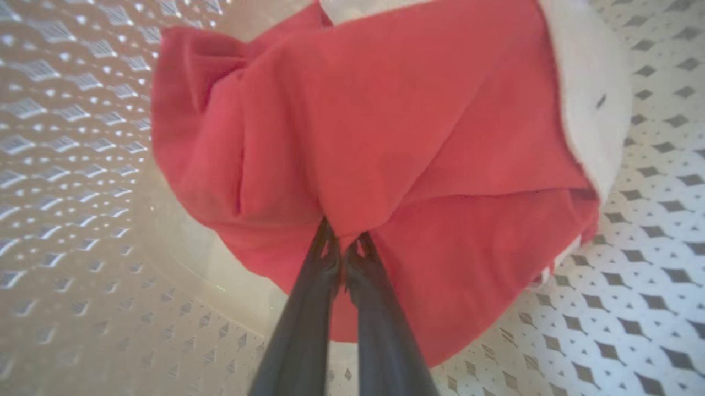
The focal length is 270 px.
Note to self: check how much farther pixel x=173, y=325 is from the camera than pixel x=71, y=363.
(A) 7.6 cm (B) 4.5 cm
(B) 4.5 cm

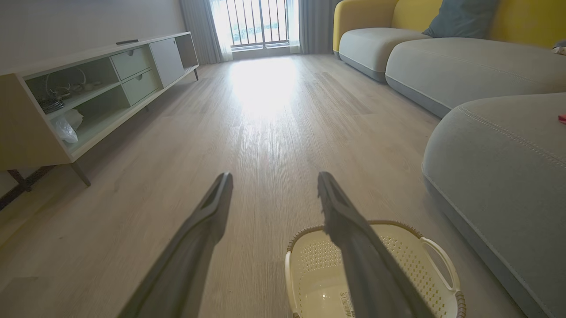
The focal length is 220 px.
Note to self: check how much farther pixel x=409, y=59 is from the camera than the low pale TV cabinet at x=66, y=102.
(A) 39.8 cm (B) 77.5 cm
(A) 39.8 cm

